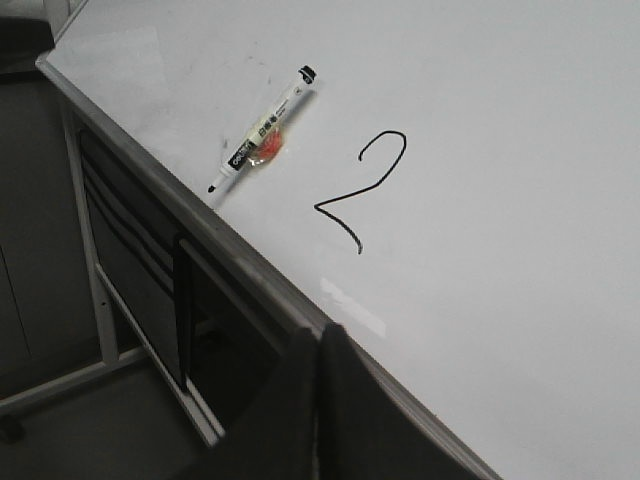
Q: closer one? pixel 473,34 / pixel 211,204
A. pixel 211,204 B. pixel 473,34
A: B.
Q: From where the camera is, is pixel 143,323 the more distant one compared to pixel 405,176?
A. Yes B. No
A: A.
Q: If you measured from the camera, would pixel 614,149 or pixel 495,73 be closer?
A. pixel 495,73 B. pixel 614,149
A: B.
